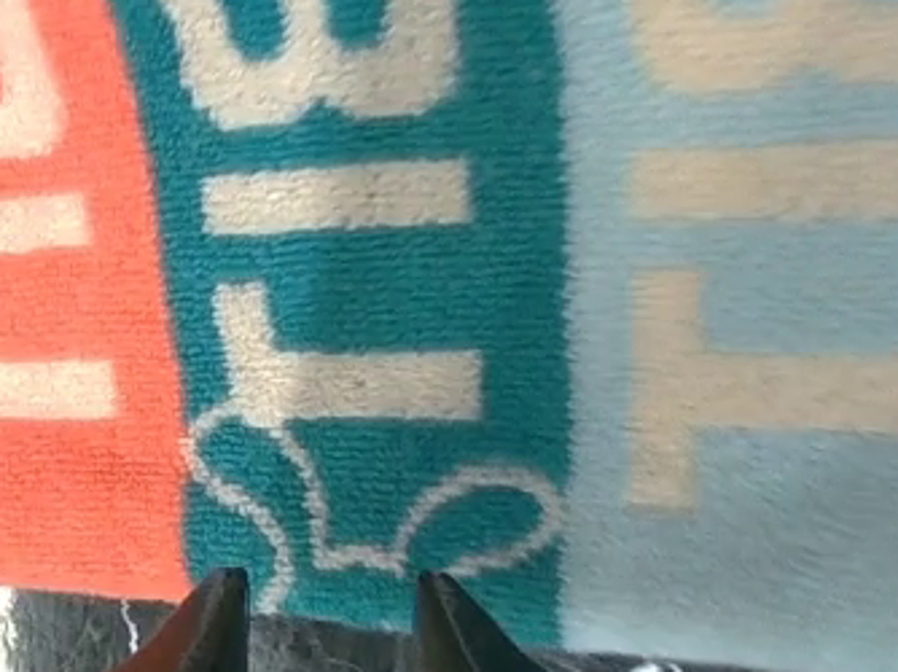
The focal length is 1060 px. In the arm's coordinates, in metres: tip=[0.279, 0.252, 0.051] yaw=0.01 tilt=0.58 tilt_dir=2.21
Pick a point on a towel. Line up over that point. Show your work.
Towel: pixel (614, 213)
Going straight down, the gripper lands at: (366, 548)
Error right in the picture ~ 0.033 m
Error up in the picture ~ 0.052 m
Picture right, in the arm's axes = (cos(yaw), sin(yaw)) = (cos(0.01), sin(0.01)) = (1.000, 0.010)
Picture up, in the arm's axes = (-sin(yaw), cos(yaw)) = (-0.010, 1.000)
Move = error right * picture right + error up * picture up = 0.033 * (1.000, 0.010) + 0.052 * (-0.010, 1.000) = (0.032, 0.052) m
New position = tip + move = (0.279, 0.252) + (0.032, 0.052) = (0.311, 0.304) m
Distance to move = sqrt(0.032**2 + 0.052**2) = 0.061 m
Lined up before the move (within 0.02 m)? 0.061 >= 0.02, so no
